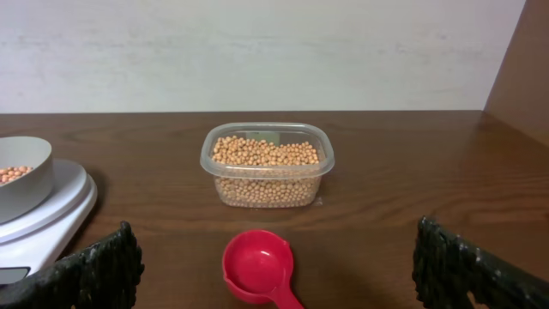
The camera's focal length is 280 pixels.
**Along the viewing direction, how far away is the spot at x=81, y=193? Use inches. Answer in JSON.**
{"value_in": 12.6}

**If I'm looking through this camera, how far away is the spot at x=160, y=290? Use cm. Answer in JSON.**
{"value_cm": 25.5}

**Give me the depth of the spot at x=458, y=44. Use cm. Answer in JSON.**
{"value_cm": 57.6}

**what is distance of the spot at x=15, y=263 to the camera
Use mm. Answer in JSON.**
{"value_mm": 255}

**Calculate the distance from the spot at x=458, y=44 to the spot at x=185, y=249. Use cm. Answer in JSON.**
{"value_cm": 64.8}

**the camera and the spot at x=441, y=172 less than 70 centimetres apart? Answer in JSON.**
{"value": true}

